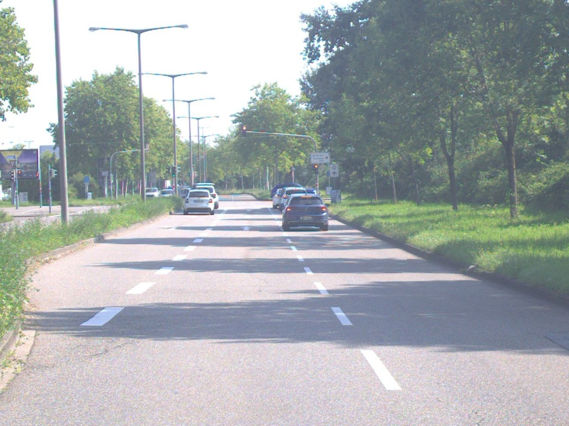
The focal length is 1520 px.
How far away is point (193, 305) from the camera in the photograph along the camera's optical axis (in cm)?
2033

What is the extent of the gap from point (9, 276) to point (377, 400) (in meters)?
7.15

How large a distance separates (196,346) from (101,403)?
4.16 m

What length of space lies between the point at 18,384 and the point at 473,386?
141 inches

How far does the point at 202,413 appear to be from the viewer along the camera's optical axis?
10.5m

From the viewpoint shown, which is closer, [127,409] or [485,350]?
[127,409]

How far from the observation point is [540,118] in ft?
156

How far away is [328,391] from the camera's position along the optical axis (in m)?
11.6

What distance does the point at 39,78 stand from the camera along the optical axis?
252ft

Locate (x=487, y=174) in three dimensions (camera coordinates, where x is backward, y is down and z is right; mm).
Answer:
(-77591, -1934, 10365)

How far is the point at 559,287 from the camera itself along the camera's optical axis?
2207cm

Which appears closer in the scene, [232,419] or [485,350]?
[232,419]

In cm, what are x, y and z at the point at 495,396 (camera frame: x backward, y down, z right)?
(-1122, 135, 155)

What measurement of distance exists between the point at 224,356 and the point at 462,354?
222cm

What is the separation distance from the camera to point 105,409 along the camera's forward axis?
10.7m

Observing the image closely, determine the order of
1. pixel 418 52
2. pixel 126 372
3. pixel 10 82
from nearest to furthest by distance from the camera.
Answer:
pixel 126 372 < pixel 418 52 < pixel 10 82

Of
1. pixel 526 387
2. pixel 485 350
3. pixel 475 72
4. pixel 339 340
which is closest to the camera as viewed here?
pixel 526 387

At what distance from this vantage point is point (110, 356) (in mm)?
14073

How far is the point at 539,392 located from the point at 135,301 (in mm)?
10280

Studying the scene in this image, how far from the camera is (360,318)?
18345 millimetres

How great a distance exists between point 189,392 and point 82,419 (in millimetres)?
1558

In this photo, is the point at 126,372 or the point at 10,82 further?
the point at 10,82

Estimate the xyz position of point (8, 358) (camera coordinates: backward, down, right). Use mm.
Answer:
(-12934, 1229, -2334)
